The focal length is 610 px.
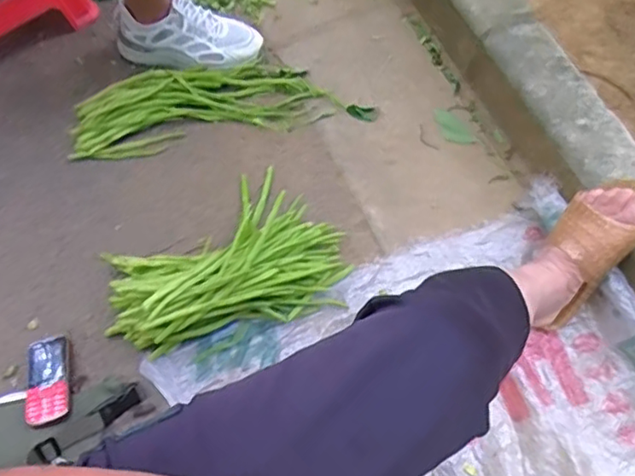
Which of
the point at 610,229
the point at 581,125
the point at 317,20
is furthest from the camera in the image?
the point at 317,20

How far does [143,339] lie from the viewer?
2.443 ft

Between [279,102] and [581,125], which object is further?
[279,102]

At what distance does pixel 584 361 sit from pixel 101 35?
2.840ft

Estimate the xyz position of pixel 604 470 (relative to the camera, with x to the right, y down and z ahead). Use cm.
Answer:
(34.8, 28.2, 73.4)

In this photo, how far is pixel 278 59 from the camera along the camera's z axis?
96.3 centimetres

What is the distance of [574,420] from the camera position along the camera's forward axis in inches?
29.92

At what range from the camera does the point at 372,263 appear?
2.736 ft

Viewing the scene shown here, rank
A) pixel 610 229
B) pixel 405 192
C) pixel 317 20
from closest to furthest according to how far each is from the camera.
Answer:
pixel 610 229, pixel 405 192, pixel 317 20

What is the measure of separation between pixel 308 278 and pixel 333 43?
0.423m

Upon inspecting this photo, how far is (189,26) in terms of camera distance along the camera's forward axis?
88.5 centimetres

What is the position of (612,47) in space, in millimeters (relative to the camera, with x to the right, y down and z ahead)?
(456, -295, 938)

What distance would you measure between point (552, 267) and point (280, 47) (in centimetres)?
54.6

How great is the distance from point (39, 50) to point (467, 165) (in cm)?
67.4

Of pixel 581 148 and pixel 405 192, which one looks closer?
pixel 581 148

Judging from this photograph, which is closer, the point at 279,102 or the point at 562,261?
the point at 562,261

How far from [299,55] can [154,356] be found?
1.705 feet

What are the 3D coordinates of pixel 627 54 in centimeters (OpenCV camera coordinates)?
(47.6, -28.2, 93.0)

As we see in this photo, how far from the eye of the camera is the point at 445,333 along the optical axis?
1.387 ft

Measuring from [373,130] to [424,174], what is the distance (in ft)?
0.353

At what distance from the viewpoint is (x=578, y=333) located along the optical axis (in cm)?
81.1

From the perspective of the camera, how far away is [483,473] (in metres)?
0.749

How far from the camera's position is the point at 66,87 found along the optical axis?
91.9 centimetres
